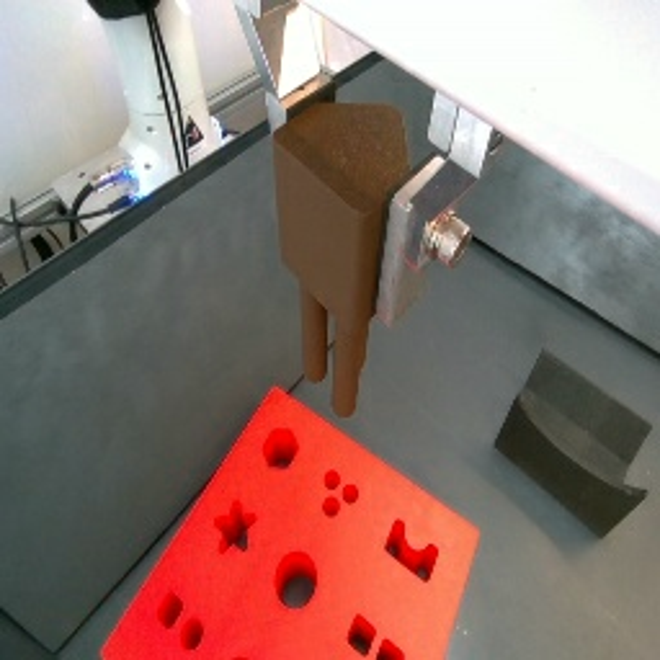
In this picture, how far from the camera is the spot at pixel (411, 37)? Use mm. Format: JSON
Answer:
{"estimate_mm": 83}
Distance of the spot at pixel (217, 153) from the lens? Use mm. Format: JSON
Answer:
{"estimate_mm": 507}
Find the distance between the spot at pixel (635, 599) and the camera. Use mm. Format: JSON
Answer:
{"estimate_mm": 373}
